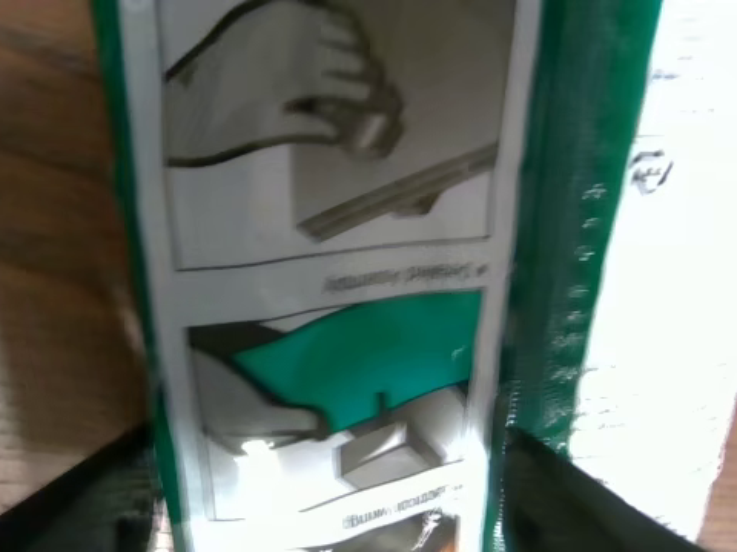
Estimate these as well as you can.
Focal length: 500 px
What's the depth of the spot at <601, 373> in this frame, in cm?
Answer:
About 11.7 cm.
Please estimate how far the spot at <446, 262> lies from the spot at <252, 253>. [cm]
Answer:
They're about 3.1 cm apart.
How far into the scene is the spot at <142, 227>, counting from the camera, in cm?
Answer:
I'd estimate 7.0 cm.
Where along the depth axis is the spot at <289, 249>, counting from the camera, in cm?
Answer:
Maybe 7.4 cm.
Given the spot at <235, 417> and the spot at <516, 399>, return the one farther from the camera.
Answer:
Probably the spot at <516, 399>.
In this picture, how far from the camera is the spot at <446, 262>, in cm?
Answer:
It's about 8.2 cm away.
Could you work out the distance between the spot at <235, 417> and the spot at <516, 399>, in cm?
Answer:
roughly 5.6 cm
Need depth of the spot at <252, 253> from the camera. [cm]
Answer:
Roughly 7.3 cm from the viewpoint.
